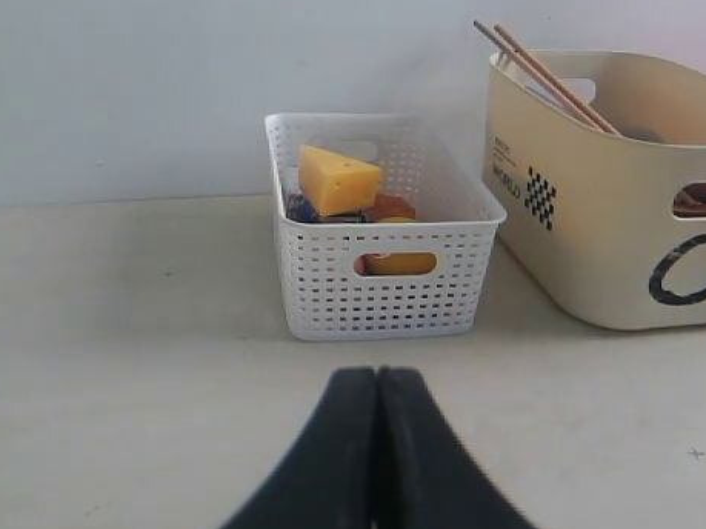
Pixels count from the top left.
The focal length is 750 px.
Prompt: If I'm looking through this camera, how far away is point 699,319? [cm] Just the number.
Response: 52.1

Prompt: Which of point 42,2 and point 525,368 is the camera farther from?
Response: point 42,2

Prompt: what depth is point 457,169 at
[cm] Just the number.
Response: 54.4

